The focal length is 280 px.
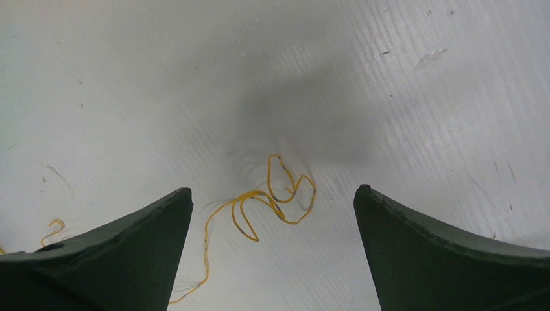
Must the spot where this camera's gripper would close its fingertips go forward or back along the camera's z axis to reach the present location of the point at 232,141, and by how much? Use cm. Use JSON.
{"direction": "forward", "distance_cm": 4.7}

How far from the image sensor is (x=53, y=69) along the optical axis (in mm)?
204

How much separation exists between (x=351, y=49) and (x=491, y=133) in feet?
0.317

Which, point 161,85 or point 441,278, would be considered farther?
point 161,85

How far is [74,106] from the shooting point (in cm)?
21.1

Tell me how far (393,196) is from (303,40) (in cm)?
11.7

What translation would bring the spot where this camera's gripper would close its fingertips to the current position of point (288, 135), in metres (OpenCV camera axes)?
(0.012, -0.031, 0.037)

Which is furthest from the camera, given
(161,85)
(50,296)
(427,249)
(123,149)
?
(123,149)

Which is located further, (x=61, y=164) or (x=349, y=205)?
(x=61, y=164)

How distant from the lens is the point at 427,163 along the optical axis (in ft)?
0.576

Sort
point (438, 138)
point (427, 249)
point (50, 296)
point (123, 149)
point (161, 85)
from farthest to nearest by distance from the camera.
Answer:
point (123, 149)
point (161, 85)
point (438, 138)
point (427, 249)
point (50, 296)

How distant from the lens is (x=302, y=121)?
182mm

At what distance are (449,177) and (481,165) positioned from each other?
0.063 ft

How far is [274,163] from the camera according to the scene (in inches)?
7.70

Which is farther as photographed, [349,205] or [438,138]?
[349,205]

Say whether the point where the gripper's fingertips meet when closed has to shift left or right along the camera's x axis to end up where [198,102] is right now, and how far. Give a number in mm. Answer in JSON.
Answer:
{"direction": "left", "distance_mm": 50}

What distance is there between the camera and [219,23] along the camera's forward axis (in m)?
0.172

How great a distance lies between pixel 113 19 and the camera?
184 mm

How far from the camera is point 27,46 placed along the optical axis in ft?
0.663

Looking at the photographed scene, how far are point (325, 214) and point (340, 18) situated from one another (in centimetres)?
12.8

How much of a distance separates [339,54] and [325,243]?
135mm

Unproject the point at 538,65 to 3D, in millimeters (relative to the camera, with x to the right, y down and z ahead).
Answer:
(142, -47, 148)

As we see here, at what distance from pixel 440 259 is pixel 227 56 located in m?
0.156

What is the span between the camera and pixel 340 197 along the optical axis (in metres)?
0.195

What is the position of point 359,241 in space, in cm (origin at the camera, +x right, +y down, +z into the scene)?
(6.3, 6.4, 20.3)

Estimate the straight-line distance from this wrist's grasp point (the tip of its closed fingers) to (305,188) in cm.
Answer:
5.4

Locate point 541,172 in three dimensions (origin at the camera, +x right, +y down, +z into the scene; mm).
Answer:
(161, 11, 164)
